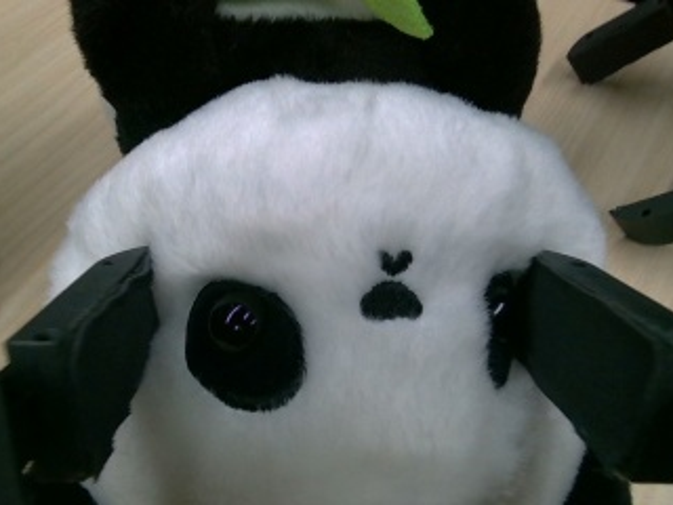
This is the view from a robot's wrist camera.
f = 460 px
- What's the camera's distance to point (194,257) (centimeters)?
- 8.6 centimeters.
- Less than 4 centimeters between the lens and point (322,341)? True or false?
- False.
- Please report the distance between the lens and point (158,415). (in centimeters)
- 8.7 centimeters.
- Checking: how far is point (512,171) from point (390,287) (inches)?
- 1.2 inches.
